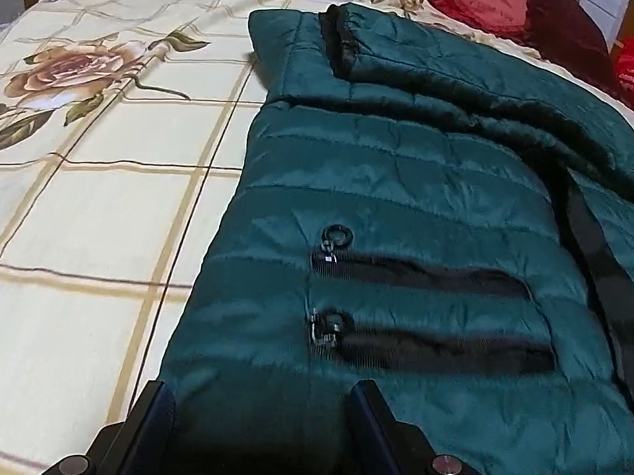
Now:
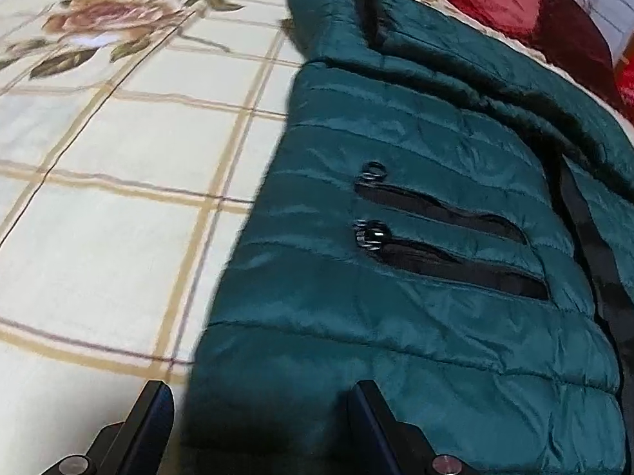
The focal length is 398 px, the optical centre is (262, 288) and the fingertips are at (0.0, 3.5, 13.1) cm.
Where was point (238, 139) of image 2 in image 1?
[189, 207]
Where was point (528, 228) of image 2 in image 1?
[531, 277]
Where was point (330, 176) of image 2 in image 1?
[281, 252]
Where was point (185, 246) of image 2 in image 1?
[125, 349]
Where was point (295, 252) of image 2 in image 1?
[231, 366]
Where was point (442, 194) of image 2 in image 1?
[424, 252]
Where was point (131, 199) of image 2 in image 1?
[71, 295]
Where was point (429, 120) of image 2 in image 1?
[408, 154]
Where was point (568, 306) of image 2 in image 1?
[579, 375]
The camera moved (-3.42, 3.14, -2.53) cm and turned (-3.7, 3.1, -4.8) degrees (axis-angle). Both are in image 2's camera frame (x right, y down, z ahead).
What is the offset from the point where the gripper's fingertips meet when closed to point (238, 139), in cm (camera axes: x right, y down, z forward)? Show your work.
Match in image 1: (189, 207)
Lens distortion: small
With the camera's turn undone = (189, 207) rotated by (3.7, -3.1, 4.8) degrees = (174, 172)
Parallax in x = 174 - 238 = -64 px
Pixels from centre = 174 - 262 = -88 px
Depth = (focal length * move right - pixels from centre * move ahead) / parallax = (398 * (-3.42) - (-88) * (-2.53)) / (-64) = (-1361.16 - 222.64) / (-64) = -1583.8 / (-64) = 24.7 cm
Right of the camera: about -1.5 cm
Down from the camera: about -9.7 cm
From the fingertips = (right, down, depth) - fingertips = (-1.5, -9.7, 24.7) - (0.0, 3.5, 13.1) = (-1.5, -13.2, 11.6) cm
Is that point where the fingertips would close? no
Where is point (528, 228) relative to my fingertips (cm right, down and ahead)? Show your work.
Match in image 1: (531, 277)
Lens distortion: too large to triangulate
Depth by eye: about 20.3 cm
Right of the camera: about 16.4 cm
Down from the camera: about -3.7 cm
From the fingertips = (right, down, depth) - fingertips = (16.4, -3.7, 20.3) - (0.0, 3.5, 13.1) = (16.4, -7.2, 7.2) cm
Is that point where the fingertips would close? no
